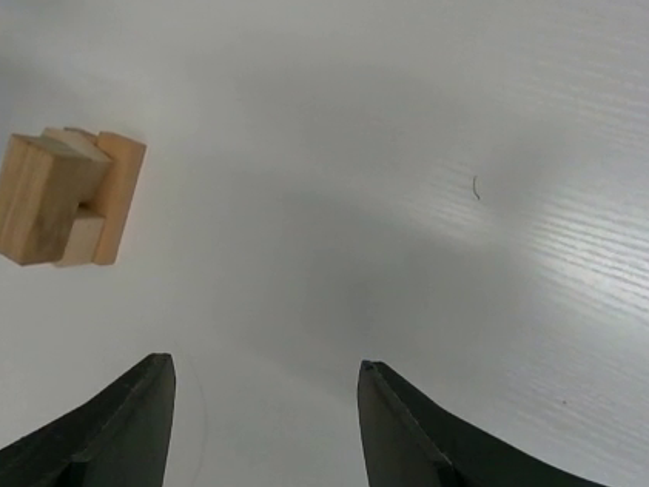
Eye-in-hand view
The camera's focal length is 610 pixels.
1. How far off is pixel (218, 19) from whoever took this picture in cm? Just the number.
33.1
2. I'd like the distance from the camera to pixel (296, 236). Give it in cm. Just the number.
32.7
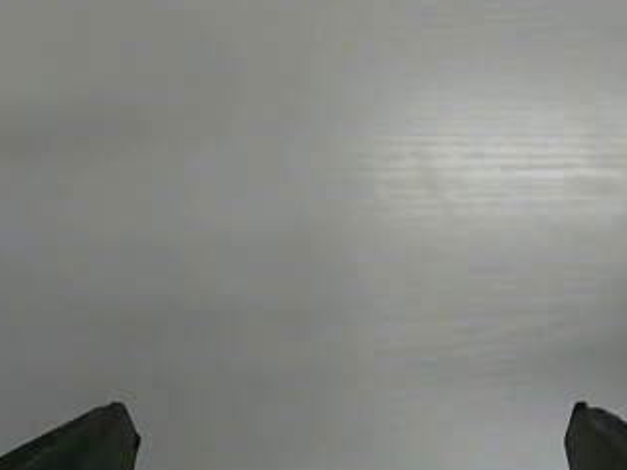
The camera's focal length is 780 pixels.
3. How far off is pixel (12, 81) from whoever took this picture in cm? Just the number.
29.2
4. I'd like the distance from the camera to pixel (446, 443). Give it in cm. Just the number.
30.9
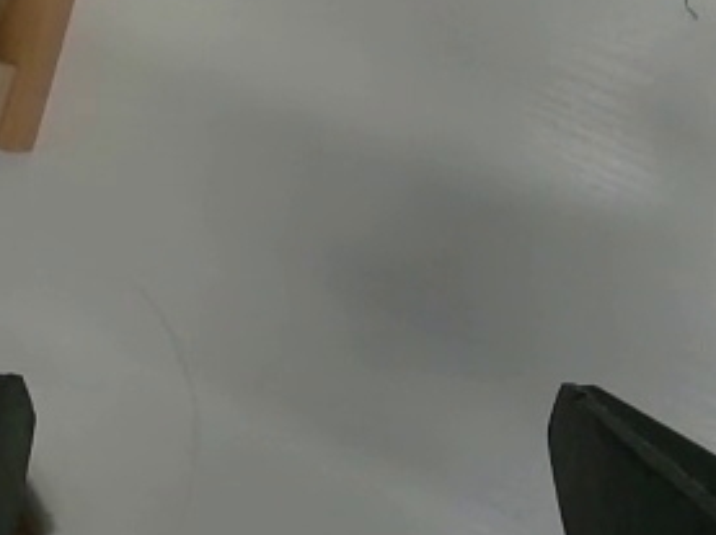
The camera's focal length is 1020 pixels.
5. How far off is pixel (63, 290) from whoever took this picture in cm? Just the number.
34.1
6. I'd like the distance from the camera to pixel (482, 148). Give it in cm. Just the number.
29.4
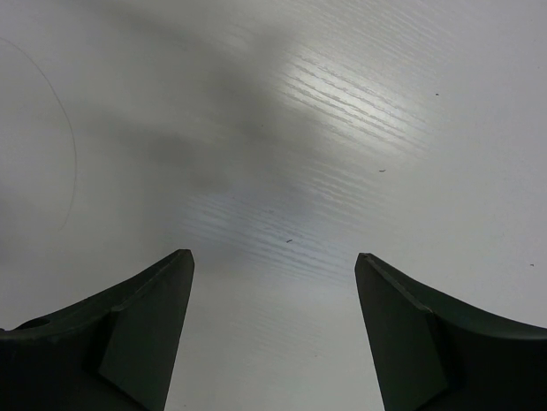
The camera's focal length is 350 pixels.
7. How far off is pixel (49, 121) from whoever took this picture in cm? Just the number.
17.9
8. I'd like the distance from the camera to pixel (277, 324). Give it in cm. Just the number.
22.9
